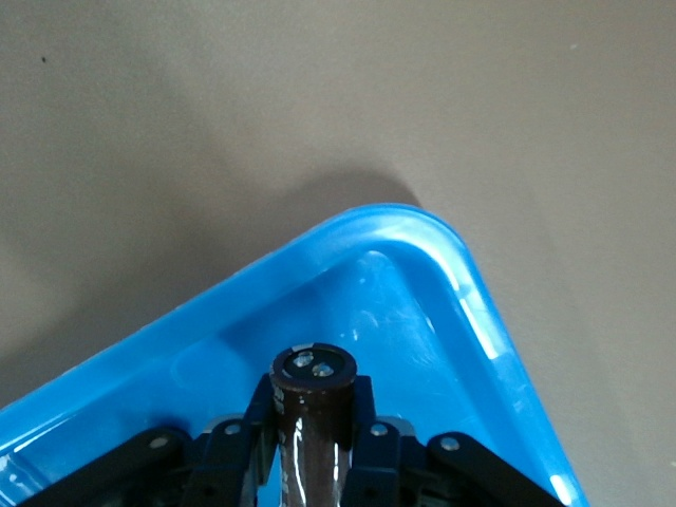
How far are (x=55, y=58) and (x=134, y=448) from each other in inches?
5.21

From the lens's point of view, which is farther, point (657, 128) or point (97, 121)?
point (657, 128)

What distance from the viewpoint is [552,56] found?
0.519 feet

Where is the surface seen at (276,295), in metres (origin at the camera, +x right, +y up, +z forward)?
(-0.022, -0.013, 0.140)

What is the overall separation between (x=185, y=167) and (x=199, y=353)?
0.256ft

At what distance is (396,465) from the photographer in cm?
9.8

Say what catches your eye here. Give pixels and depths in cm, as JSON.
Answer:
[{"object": "dark brown electrolytic capacitor", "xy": [315, 394], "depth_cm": 12.3}]

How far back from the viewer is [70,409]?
5.75 inches

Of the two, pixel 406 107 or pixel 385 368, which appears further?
pixel 385 368

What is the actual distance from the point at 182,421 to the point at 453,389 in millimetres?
127

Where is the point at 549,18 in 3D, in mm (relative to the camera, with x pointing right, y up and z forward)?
(79, 91, 154)

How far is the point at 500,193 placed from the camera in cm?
17.3

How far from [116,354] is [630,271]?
0.221 meters

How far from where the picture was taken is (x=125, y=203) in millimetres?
158

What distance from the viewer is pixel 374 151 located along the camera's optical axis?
16.2 cm

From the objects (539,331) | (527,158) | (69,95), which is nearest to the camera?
(69,95)

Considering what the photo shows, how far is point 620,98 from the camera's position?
166 mm

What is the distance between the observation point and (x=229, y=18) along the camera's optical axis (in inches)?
5.64
